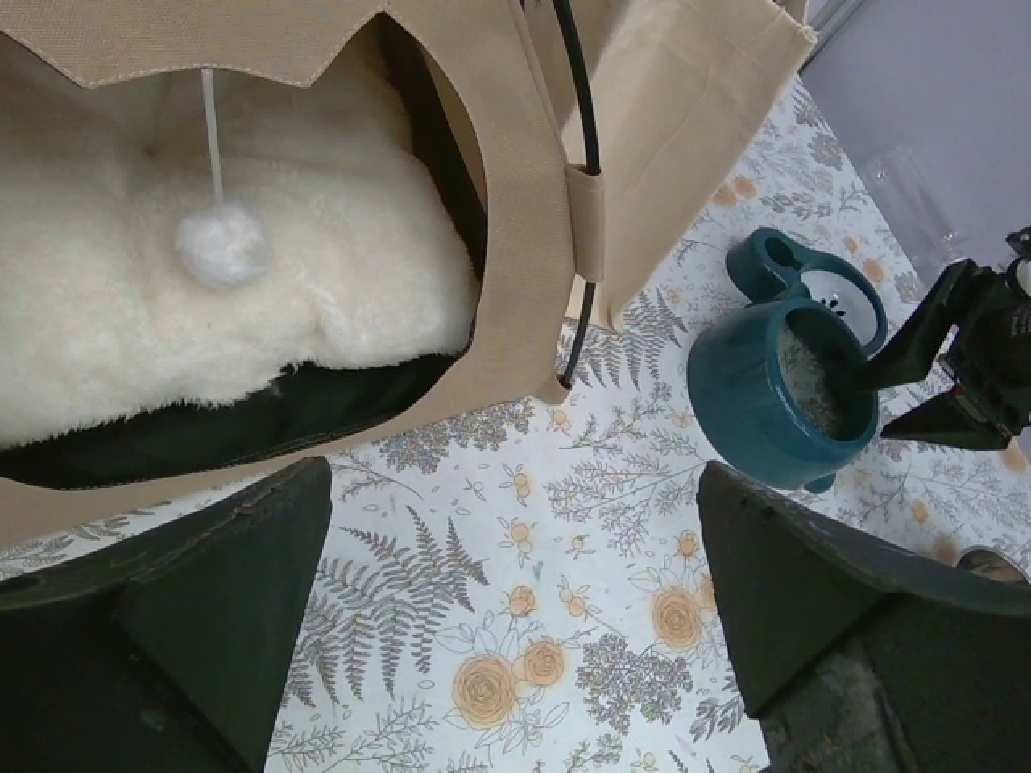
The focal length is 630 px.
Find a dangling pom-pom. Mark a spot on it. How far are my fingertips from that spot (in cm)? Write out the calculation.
Where the fingertips would meet: at (509, 474), depth ≈ 14.9 cm
Dangling pom-pom: at (219, 240), depth ≈ 27.9 cm
Ahead = object depth - fingertip depth = 27.9 - 14.9 = 13.0 cm
Right of the fingertips ≈ -13.1 cm
Down from the fingertips ≈ -8.7 cm
Straight-line distance = sqrt(ahead^2 + right^2 + down^2) = sqrt(13.0^2 + (-13.1)^2 + (-8.7)^2) = 20.4 cm
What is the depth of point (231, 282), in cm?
29.3
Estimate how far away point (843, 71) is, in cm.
81.7
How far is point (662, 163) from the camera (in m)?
0.39
